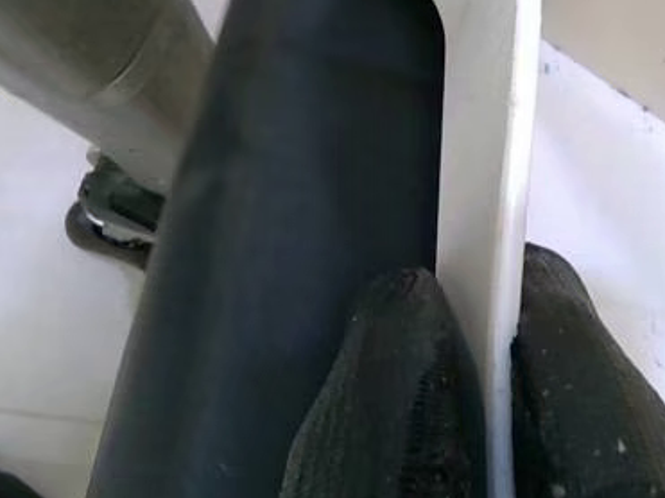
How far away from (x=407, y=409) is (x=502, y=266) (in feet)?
0.07

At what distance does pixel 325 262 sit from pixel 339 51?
0.04m

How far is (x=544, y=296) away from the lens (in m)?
0.08

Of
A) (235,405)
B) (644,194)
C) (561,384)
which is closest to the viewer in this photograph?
(561,384)

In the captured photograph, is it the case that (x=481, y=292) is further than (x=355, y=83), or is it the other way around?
(x=355, y=83)

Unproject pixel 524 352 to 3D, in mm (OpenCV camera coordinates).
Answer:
(20, 11, 74)

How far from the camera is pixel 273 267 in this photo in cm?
11.5

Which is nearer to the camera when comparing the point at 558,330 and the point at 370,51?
the point at 558,330

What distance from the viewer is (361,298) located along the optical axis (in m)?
0.08

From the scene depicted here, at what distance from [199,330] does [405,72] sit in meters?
0.06

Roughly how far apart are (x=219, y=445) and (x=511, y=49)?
0.07 m

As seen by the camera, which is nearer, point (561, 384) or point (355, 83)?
point (561, 384)

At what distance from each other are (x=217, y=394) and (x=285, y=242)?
0.082 ft

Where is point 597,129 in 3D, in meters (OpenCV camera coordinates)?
(0.057, -0.026, 0.150)

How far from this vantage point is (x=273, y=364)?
11.1 centimetres

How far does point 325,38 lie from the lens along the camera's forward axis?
0.424 ft

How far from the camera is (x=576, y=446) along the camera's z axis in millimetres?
63

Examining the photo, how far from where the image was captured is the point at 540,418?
0.07 m

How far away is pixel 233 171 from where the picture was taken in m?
0.12

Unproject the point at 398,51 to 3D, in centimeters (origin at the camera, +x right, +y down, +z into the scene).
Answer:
(1.2, -3.6, 13.1)

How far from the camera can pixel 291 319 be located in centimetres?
11.3

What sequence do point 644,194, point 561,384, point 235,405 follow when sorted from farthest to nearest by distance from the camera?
point 644,194, point 235,405, point 561,384
